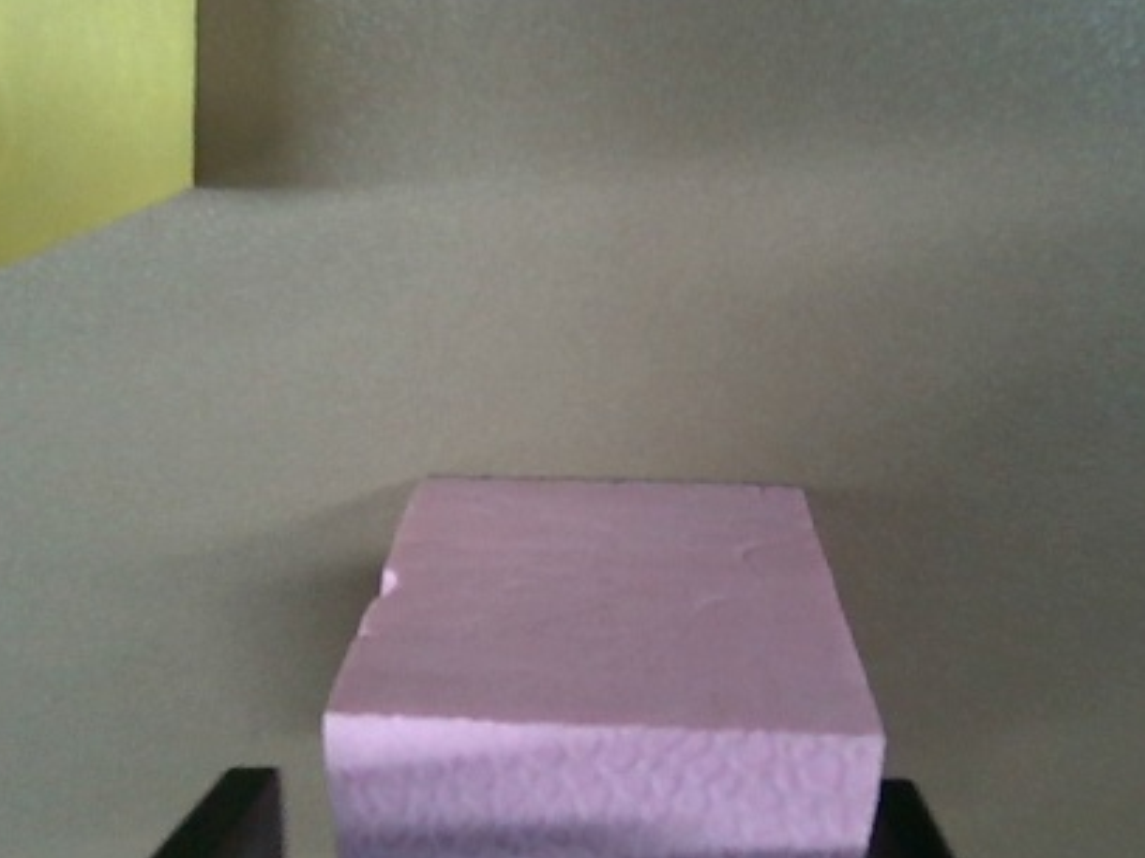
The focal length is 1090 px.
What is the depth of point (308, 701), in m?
0.185
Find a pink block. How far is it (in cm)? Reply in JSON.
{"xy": [609, 673], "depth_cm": 12.4}
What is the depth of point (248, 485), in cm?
17.1
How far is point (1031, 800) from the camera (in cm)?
19.6
